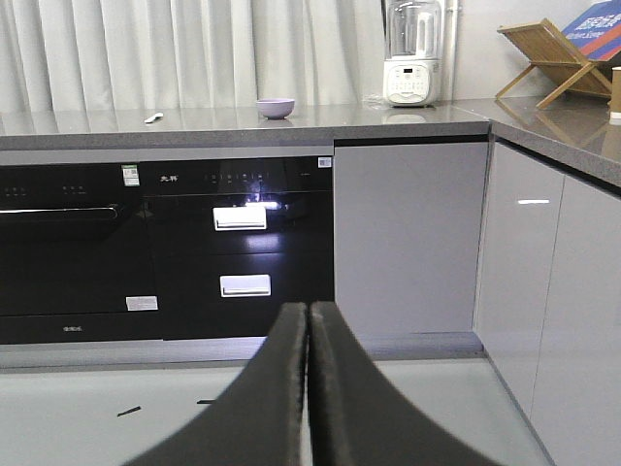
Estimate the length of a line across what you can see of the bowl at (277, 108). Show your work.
Physical span ≈ 10.9 cm
Endpoints: (258, 108), (292, 108)
Span in the image = 292 - 258 = 34 px
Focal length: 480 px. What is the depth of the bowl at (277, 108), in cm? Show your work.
Depth = focal length * physical span / span in the image = 480 * 10.9 / 34 = 153.9 cm
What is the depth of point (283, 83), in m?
1.969
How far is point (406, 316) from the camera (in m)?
1.622
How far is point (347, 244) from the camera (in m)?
1.528
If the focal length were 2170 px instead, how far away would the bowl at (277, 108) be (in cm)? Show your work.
Depth = focal length * physical span / span in the image = 2170 * 10.9 / 34 = 695.7 cm
